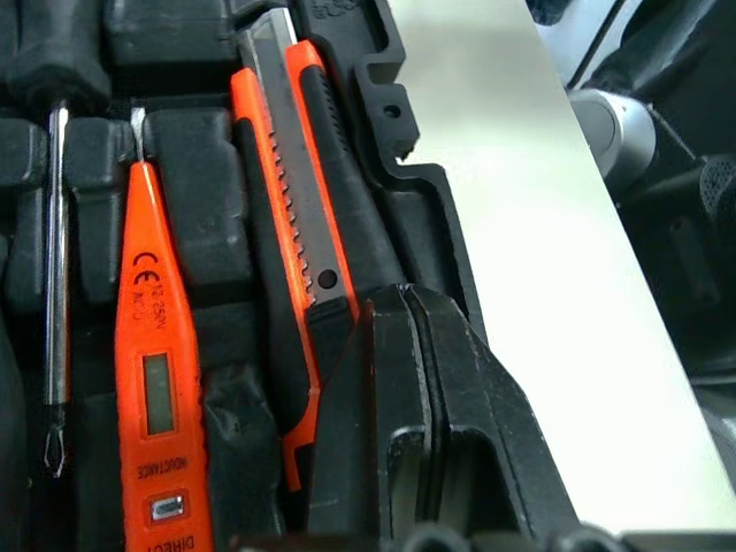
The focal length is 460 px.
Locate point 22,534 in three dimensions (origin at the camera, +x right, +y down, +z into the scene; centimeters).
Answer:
(-6.3, 4.7, 8.2)

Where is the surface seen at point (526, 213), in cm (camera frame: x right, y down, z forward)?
(5.0, -2.0, 14.1)

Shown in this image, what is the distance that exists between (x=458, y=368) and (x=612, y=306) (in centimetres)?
9.2

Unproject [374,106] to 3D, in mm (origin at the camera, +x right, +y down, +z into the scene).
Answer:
(2, -45, 118)

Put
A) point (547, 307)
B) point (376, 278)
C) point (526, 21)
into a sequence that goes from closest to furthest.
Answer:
point (376, 278), point (547, 307), point (526, 21)

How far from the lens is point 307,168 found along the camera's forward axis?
11.3cm

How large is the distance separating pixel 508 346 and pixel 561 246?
0.038 metres

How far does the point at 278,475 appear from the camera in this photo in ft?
0.300

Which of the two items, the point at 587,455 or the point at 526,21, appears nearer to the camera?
the point at 587,455

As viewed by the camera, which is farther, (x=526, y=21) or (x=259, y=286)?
(x=526, y=21)

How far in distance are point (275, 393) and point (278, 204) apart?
0.147 feet

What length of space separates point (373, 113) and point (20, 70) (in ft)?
0.285

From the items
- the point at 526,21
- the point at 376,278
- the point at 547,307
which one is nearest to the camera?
the point at 376,278

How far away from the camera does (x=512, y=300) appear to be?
0.131m

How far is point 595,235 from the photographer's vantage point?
143 millimetres

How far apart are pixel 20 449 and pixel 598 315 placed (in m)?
0.145

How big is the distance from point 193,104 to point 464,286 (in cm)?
9.2

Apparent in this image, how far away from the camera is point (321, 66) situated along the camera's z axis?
126mm

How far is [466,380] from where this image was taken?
64 millimetres

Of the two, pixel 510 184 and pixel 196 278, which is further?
pixel 510 184

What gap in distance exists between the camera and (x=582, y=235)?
0.467ft

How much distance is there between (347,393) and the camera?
2.55 inches

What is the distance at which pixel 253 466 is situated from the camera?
9.1 cm
